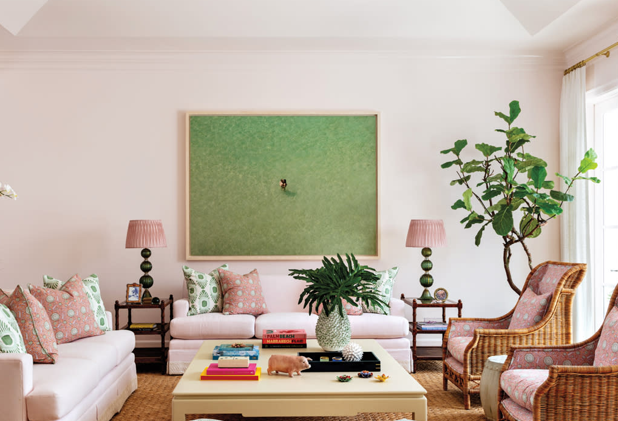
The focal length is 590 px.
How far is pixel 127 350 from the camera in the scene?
4.17m

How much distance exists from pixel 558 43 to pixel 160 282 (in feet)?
14.6

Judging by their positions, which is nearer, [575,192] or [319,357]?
[319,357]

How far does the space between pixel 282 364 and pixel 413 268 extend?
2.99 meters

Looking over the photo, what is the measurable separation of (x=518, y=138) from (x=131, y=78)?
3.73 meters

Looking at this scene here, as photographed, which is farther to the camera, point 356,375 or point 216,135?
point 216,135

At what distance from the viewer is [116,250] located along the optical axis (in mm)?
5764

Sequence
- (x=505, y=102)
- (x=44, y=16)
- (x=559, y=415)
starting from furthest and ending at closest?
1. (x=505, y=102)
2. (x=44, y=16)
3. (x=559, y=415)

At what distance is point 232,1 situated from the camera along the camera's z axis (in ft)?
17.0

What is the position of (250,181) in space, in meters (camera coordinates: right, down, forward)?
(-0.59, -0.28, 5.87)

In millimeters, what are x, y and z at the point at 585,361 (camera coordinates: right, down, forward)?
(1540, 845, 3317)

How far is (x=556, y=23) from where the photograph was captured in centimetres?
523

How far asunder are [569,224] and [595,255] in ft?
1.24

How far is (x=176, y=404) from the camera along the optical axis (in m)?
2.81

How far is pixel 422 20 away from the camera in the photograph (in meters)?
5.44

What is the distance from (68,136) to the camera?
5791mm

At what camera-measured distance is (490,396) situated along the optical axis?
3.61m

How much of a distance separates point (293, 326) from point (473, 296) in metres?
2.06

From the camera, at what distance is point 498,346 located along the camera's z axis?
4034 mm

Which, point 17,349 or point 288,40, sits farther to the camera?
point 288,40

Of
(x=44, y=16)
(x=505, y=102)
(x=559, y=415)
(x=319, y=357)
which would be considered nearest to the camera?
(x=559, y=415)

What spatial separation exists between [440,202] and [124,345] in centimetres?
340

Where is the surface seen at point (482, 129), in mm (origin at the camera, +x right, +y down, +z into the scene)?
(1727, -802, 6049)
